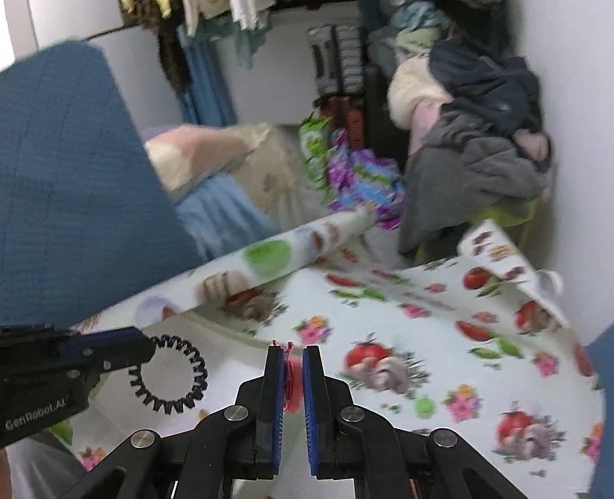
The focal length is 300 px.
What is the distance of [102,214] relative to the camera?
0.359 m

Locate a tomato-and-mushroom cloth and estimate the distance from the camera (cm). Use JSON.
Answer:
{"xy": [463, 342], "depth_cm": 38.3}

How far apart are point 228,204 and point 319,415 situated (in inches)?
23.64

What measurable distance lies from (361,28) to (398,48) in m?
0.276

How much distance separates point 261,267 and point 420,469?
0.433m

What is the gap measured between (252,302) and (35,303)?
0.350m

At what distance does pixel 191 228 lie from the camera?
1.756ft

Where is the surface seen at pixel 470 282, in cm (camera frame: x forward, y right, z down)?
(61.2, 37.3, 6.7)

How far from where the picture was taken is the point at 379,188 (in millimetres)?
1271

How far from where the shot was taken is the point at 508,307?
1.608ft

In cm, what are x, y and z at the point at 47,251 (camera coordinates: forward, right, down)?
(28.4, -33.8, -0.7)

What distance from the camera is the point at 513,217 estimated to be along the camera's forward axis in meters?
0.586

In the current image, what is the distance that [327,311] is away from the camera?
1.511 ft

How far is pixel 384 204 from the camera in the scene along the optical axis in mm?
1239

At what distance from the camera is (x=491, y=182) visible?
55.2cm

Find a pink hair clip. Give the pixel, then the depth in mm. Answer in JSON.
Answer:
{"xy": [292, 381], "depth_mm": 105}

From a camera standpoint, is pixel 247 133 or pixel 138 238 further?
pixel 247 133

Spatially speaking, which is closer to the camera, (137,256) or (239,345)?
(239,345)

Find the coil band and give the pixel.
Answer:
(170, 377)
